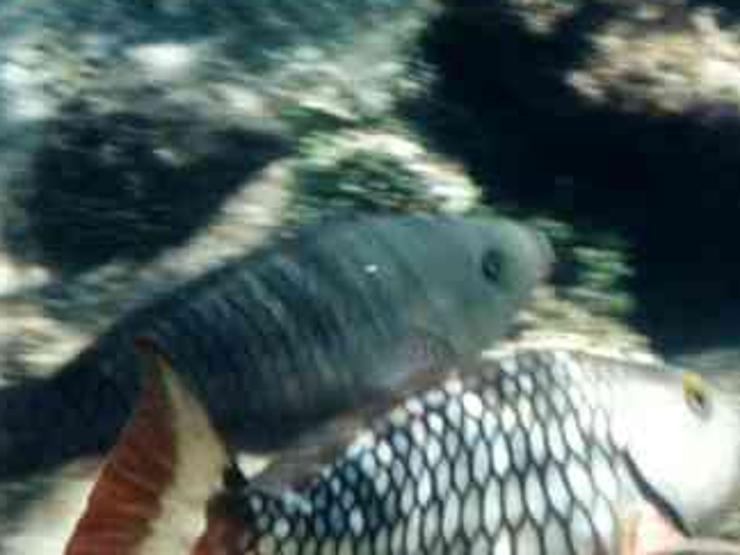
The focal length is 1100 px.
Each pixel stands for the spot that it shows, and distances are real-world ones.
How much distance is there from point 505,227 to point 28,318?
2.23 metres

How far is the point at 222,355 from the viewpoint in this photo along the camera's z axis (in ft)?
10.2

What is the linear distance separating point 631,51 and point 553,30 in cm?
37

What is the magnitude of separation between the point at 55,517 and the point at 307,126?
3.23 m

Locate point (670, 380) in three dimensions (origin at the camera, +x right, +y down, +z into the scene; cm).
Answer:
(65, 22, 233)

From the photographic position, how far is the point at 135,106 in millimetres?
6126

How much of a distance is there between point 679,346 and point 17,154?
4.19 metres

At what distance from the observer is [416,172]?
5.74 m

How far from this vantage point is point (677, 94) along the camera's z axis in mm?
4875

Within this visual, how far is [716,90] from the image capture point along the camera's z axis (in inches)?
191

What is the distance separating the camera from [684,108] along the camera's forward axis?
486cm

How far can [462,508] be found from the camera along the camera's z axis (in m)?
2.03

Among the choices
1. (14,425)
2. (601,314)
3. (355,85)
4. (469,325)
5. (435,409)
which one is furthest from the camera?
(355,85)

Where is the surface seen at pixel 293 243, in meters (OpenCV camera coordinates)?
(-0.23, -0.11, 3.45)

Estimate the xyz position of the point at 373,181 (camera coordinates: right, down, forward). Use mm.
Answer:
(21, -490, 5674)

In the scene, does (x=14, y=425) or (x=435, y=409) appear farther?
(x=14, y=425)

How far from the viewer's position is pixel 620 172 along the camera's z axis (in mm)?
5234

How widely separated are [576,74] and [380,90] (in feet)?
7.37

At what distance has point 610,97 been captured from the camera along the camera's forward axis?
16.3 ft

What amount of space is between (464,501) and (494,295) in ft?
5.65

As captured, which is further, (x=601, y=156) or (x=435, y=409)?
(x=601, y=156)

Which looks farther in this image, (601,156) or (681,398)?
(601,156)

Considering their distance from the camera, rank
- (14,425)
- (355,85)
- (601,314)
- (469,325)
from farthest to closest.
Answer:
1. (355,85)
2. (601,314)
3. (469,325)
4. (14,425)
